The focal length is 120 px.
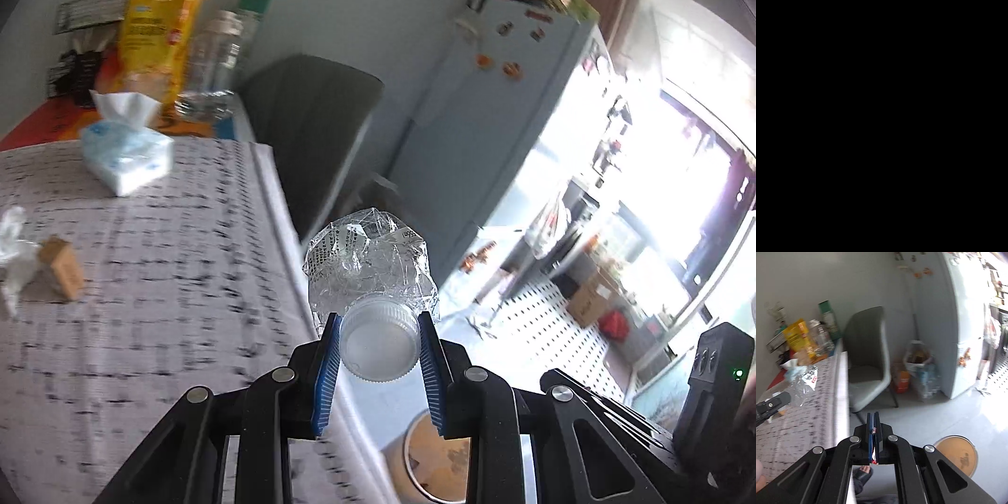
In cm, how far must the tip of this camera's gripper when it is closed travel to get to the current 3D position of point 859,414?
66.7

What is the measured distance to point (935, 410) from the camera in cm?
100.0

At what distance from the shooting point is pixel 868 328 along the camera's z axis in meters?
0.82

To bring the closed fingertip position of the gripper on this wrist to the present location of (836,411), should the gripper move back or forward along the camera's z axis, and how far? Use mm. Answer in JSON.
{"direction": "forward", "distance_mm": 137}

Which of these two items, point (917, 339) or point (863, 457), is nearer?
point (863, 457)

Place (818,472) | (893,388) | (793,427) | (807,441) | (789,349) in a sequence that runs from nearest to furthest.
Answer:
1. (818,472)
2. (807,441)
3. (793,427)
4. (789,349)
5. (893,388)

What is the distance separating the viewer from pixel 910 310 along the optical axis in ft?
3.33

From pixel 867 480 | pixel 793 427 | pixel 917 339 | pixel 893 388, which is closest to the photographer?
pixel 793 427

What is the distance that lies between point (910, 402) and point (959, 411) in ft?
1.65

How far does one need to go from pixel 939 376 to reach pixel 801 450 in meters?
1.15

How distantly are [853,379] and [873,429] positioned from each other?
84.0 cm

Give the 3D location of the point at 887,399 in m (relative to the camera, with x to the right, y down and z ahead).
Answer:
(0.063, 0.226, 1.236)

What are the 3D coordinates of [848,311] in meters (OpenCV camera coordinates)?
(-0.281, -0.584, 0.893)

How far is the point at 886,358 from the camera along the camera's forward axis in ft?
2.45

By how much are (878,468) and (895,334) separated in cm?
118.5

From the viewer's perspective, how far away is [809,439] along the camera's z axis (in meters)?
0.20

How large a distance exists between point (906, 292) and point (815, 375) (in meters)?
1.15

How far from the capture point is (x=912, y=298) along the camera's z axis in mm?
924

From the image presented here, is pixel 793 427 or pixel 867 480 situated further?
pixel 867 480

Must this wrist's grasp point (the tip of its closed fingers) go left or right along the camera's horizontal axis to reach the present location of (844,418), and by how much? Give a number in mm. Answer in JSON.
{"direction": "left", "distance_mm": 75}

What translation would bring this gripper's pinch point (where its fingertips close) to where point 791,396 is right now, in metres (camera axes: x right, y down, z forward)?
(-0.124, -0.017, 0.013)

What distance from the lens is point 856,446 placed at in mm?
70

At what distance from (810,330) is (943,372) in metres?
1.10

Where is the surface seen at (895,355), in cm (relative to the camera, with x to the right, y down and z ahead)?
(14.7, -23.5, 123.7)

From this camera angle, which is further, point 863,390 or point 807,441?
point 863,390

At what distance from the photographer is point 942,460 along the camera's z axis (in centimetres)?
5.3

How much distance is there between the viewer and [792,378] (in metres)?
0.39
